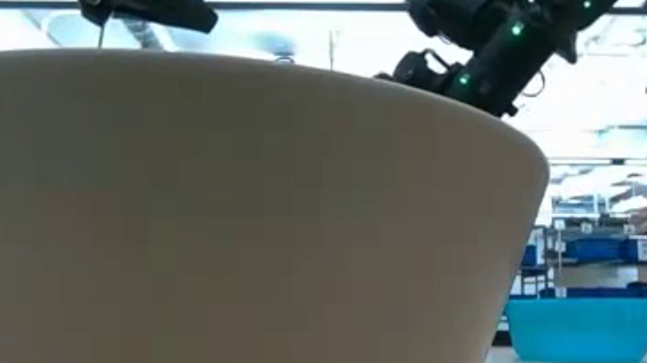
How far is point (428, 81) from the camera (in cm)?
55.6
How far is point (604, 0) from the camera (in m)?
0.51
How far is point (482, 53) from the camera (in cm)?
51.4
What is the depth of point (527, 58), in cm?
50.3
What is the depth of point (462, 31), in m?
0.54
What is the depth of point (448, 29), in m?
0.54
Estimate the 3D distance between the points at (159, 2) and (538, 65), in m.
0.32
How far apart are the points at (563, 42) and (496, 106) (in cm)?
7.4
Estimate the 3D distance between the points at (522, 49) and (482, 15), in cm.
5.3
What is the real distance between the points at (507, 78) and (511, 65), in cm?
1.1
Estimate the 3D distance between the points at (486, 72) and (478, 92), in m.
0.02
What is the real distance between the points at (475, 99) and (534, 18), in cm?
8.1
